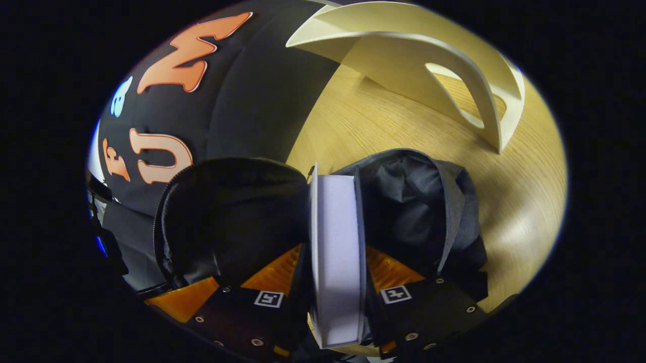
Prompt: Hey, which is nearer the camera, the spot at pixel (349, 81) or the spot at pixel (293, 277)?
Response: the spot at pixel (293, 277)

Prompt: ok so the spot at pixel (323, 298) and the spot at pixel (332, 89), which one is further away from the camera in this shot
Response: the spot at pixel (332, 89)

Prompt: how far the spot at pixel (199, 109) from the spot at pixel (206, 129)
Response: 8.7 cm

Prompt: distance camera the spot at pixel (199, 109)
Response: 32.9 cm

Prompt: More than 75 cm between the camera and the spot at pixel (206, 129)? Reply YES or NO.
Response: NO

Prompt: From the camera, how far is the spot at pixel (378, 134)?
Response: 23.2 cm

